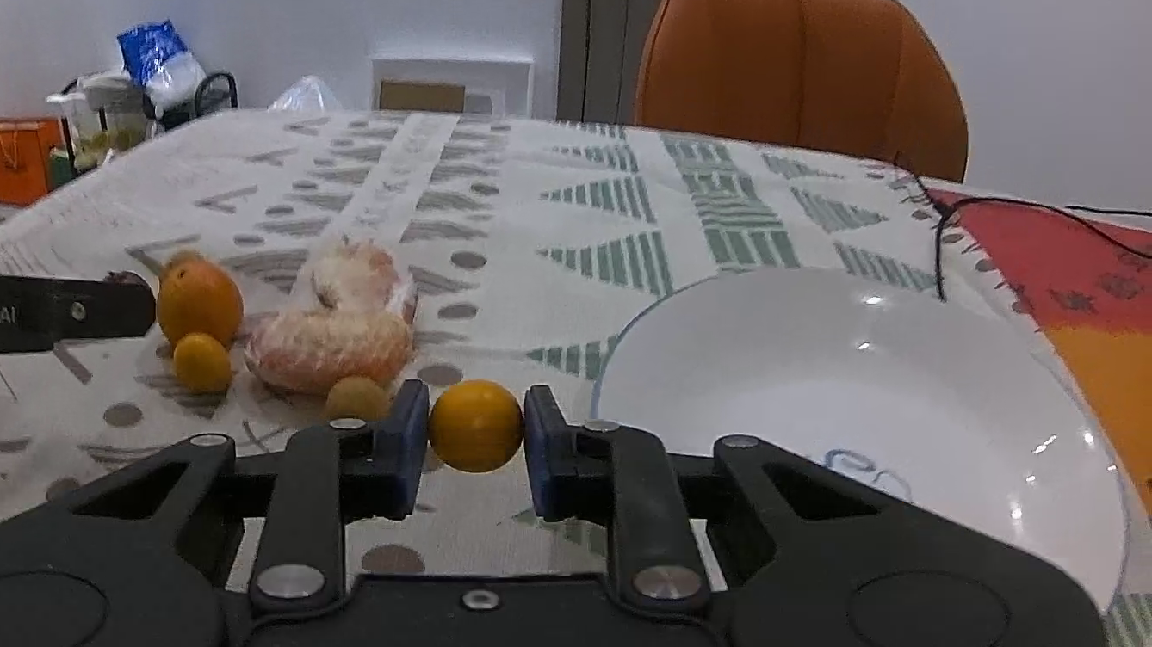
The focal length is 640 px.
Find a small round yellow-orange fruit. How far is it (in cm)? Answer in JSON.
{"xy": [477, 422], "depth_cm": 12.1}
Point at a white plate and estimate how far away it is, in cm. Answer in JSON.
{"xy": [851, 408], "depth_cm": 22.3}
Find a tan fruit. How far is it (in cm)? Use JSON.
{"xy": [358, 397], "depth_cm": 21.6}
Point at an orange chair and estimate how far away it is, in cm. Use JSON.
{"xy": [800, 67], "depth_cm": 74.2}
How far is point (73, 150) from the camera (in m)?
1.873
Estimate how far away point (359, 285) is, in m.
0.293
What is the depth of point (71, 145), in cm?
185.2
